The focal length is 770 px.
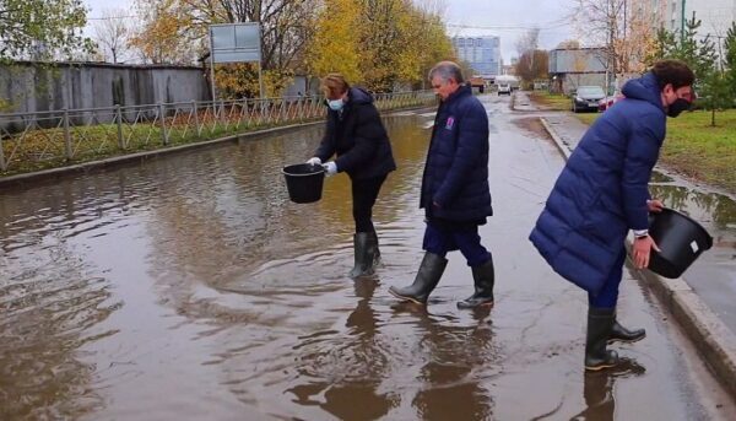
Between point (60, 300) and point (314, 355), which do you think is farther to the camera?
point (60, 300)

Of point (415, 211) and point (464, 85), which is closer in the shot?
point (464, 85)

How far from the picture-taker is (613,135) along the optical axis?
3723 mm

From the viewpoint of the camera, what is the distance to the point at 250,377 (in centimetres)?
422

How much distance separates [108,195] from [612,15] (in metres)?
25.0

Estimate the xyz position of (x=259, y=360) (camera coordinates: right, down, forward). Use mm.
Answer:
(-632, 871, 4465)

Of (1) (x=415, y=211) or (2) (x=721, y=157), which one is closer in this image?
(1) (x=415, y=211)

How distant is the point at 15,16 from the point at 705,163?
1208cm

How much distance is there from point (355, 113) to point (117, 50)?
2290 inches

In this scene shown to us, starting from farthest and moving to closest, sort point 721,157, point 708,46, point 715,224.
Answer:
point 708,46
point 721,157
point 715,224

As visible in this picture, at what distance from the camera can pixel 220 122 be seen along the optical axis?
23859 mm

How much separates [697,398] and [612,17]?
29.4 metres

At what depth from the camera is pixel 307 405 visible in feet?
12.6

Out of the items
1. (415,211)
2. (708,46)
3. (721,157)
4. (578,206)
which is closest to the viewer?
(578,206)

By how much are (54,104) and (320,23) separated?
1399 centimetres

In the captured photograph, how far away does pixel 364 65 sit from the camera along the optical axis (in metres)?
46.2

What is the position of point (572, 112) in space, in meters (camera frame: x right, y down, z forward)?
(9.54, -4.58, 35.84)

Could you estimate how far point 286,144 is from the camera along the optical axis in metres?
21.4

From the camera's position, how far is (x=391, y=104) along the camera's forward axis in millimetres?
49312

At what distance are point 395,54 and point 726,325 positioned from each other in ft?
152

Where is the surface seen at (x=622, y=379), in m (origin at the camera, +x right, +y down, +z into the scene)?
(1.35, 0.90, 4.08)

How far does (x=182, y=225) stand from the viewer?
882cm

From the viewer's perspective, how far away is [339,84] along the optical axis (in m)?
5.77
